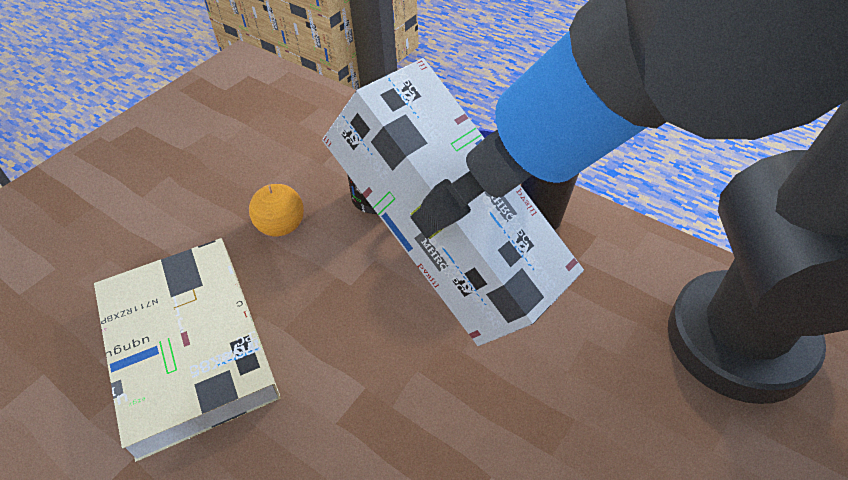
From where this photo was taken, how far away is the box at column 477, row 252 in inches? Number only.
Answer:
17.3
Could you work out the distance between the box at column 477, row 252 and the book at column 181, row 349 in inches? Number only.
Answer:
13.0
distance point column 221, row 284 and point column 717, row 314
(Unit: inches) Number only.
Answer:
19.4
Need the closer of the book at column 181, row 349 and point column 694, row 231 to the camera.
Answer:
book at column 181, row 349
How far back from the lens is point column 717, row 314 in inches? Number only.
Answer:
22.7
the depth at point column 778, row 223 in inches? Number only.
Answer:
18.7
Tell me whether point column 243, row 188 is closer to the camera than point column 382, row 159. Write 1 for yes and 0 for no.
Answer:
0
